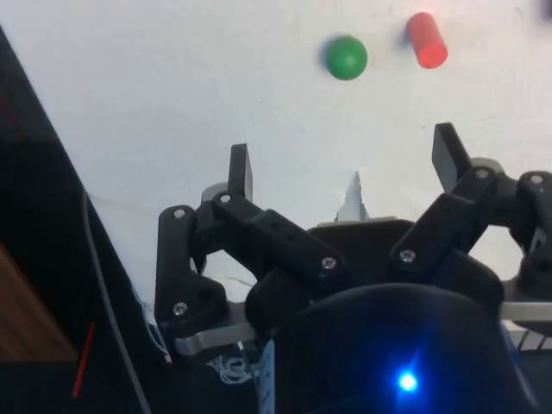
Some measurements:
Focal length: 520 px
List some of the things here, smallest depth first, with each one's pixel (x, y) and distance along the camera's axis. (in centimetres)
red cylinder: [426, 40], 50.2 cm
green ball: [347, 57], 53.2 cm
white cable bundle: [232, 371], 104.0 cm
red stick: [83, 362], 112.9 cm
brown wooden board: [28, 332], 114.3 cm

